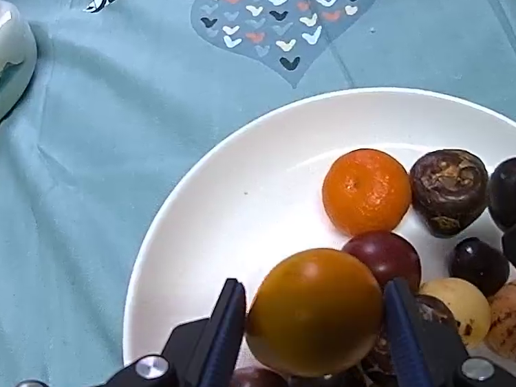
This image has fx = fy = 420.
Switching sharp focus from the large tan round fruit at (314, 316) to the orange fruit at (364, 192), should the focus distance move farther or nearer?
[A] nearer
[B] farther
[B]
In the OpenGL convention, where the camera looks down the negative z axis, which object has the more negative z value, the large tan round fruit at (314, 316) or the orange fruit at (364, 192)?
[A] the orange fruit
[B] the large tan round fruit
[A]
